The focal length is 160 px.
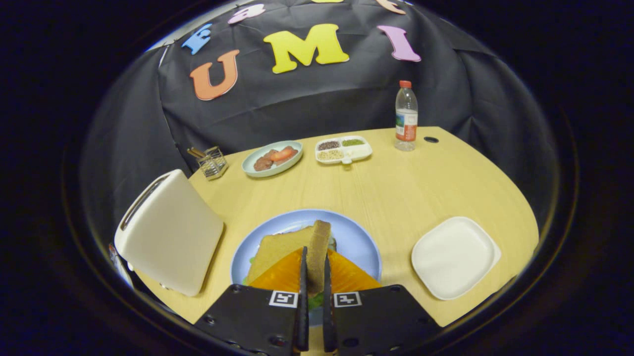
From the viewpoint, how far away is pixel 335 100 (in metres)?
0.65

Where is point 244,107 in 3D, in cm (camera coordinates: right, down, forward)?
(-38.3, -42.5, 64.1)

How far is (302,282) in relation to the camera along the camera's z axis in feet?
0.26

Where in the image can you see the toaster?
(168, 232)

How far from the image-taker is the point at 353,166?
0.40m

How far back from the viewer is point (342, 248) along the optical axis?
0.672 feet

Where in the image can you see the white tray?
[453,257]

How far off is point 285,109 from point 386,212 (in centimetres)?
67.4

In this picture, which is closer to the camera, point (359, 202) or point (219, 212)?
point (359, 202)

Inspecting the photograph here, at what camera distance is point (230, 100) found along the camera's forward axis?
1.984 ft

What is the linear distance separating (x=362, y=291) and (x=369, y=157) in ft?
1.35

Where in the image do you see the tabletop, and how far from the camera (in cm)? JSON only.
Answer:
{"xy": [396, 183], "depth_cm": 31.7}

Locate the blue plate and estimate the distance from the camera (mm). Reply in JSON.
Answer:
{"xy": [359, 237], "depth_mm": 206}

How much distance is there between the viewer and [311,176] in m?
0.40

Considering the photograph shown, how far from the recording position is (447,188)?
0.871ft

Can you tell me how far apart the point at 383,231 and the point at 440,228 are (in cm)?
9.9

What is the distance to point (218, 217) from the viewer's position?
0.844 ft

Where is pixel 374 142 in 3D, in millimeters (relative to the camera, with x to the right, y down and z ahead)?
(179, -156, 509)

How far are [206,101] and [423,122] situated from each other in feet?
3.92

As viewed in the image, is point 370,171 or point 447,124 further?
point 447,124

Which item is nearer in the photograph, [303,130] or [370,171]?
[370,171]

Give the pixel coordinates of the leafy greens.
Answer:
(316,300)
